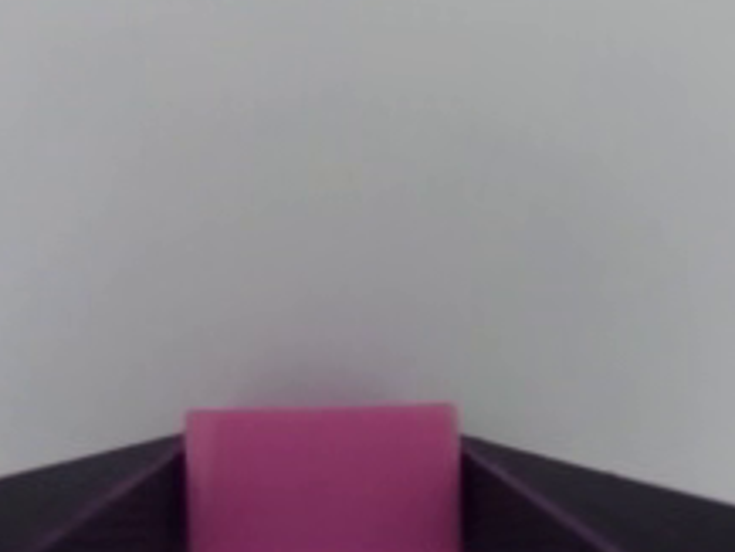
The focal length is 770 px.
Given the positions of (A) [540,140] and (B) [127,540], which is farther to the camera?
(A) [540,140]

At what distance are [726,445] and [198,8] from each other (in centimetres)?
12.0

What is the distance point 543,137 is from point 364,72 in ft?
0.108

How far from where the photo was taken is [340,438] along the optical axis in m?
0.113

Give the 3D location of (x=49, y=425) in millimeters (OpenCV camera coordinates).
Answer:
(-51, 24, 114)

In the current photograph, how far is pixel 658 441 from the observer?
4.74 inches

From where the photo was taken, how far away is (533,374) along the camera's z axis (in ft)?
0.398

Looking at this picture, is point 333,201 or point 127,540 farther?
point 333,201

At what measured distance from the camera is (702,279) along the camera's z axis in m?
0.126

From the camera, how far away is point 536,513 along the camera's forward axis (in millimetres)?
84

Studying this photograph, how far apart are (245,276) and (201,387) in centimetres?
1.9

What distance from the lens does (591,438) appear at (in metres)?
0.120

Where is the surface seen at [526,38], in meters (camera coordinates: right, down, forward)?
(0.029, -0.042, 0.133)

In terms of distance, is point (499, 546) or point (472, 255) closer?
point (499, 546)

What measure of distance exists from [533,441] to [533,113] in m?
0.056

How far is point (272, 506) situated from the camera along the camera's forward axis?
4.37 inches

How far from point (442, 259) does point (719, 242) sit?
51mm

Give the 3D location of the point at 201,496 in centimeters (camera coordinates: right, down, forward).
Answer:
(-2.5, 3.4, 11.2)

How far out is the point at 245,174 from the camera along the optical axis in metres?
0.124

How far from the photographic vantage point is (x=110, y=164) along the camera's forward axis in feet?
0.404

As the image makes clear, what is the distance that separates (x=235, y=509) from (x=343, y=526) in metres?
0.016
